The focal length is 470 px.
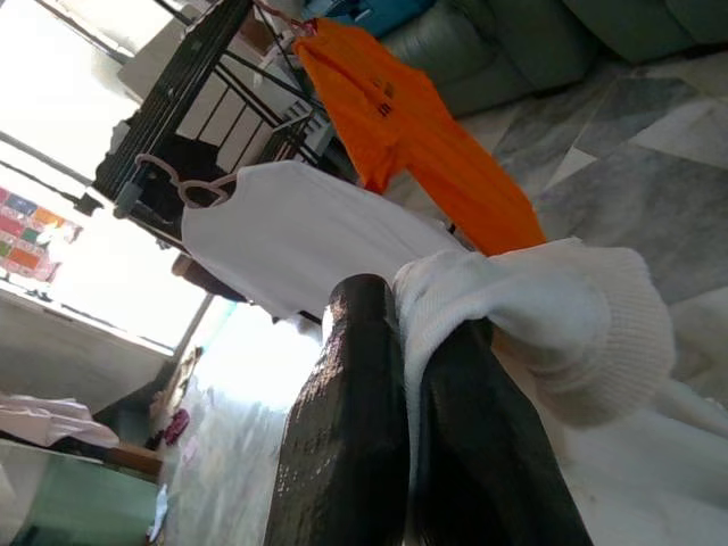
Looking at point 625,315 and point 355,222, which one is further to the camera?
point 355,222

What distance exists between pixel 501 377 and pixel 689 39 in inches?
47.92

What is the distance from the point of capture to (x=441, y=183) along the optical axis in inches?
31.68

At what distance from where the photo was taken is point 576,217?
1058mm

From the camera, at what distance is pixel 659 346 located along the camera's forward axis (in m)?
0.094

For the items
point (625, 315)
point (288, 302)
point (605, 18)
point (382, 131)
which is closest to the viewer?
point (625, 315)

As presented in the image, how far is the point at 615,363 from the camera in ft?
0.309

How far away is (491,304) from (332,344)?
2.7 centimetres

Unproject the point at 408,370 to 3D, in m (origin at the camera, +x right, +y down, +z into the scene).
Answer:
(0.006, 0.014, 0.065)

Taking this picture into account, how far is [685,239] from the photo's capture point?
2.847 feet

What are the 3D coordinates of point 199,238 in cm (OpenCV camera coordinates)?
(-29.3, -6.1, 79.3)

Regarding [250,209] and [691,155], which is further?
[691,155]

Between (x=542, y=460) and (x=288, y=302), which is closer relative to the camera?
(x=542, y=460)

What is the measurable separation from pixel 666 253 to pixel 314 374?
1.000 meters

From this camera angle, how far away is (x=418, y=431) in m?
0.064

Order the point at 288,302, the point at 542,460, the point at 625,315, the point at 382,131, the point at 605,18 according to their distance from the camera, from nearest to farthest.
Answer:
the point at 542,460
the point at 625,315
the point at 382,131
the point at 288,302
the point at 605,18

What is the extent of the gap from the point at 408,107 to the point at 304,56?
20.7cm

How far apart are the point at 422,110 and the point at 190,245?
482 mm

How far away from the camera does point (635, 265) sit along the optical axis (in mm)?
107

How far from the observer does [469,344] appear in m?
0.066

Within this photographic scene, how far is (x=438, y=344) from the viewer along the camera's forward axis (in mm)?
67

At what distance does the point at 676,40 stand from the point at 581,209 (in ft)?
1.294

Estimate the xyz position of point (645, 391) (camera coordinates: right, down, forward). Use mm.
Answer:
(58, 25, 97)
